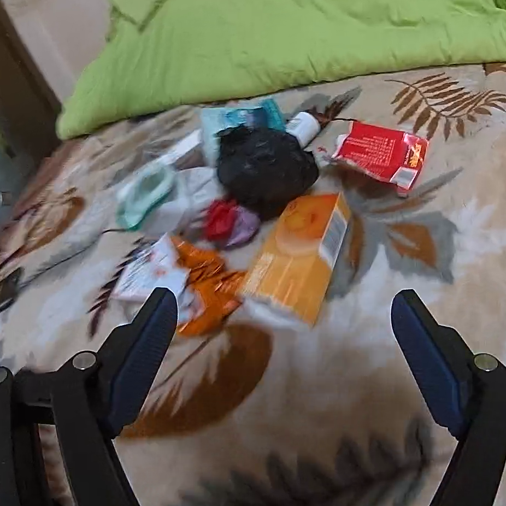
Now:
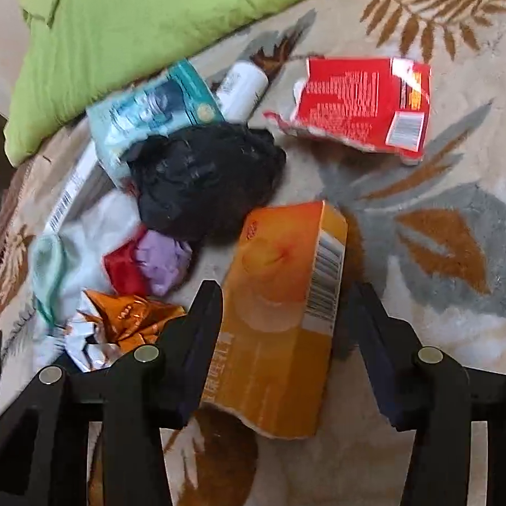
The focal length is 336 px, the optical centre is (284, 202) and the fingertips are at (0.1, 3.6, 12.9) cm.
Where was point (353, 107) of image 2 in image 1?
[374, 158]
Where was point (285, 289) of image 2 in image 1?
[309, 234]
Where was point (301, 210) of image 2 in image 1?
[325, 197]
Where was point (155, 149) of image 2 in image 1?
[240, 135]
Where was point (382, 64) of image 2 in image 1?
[398, 135]
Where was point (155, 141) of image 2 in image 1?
[242, 130]
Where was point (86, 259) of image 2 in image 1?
[181, 199]
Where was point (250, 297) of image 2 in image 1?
[287, 237]
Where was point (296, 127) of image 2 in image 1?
[337, 159]
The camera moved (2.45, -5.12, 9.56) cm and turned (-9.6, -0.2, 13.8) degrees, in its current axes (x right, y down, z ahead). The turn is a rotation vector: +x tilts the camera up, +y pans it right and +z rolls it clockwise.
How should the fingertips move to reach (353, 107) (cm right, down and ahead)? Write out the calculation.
In image 1: (374, 158)
Lens distortion: small
Corrected for the turn = (374, 158) rotated by (9.6, 0.2, -13.8) degrees = (358, 78)
Disparity in y = 78 - 107 = -29 px
Pixels from centre = 78 - 202 = -124 px
Depth = (focal length · move down - pixels from centre · move ahead) / disparity = (336 · (-5.12) - (-124) · 9.56) / (-29) = (-1720.32 - (-1185.44)) / (-29) = -534.88 / (-29) = 18.4 cm
Right of the camera ≈ 3.9 cm
Down from the camera ≈ -5.4 cm
From the fingertips = (right, down, depth) - fingertips = (3.9, -5.4, 18.4) - (0.1, 3.6, 12.9) = (3.8, -9.0, 5.5) cm
Between the fingers? no
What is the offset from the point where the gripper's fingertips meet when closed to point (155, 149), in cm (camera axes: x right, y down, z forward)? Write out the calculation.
In image 1: (240, 135)
Lens distortion: too large to triangulate
Depth by eye ≈ 14.2 cm
Right of the camera ≈ -5.8 cm
Down from the camera ≈ -2.4 cm
From the fingertips = (right, down, depth) - fingertips = (-5.8, -2.4, 14.2) - (0.1, 3.6, 12.9) = (-5.9, -6.0, 1.3) cm
Between the fingers? no
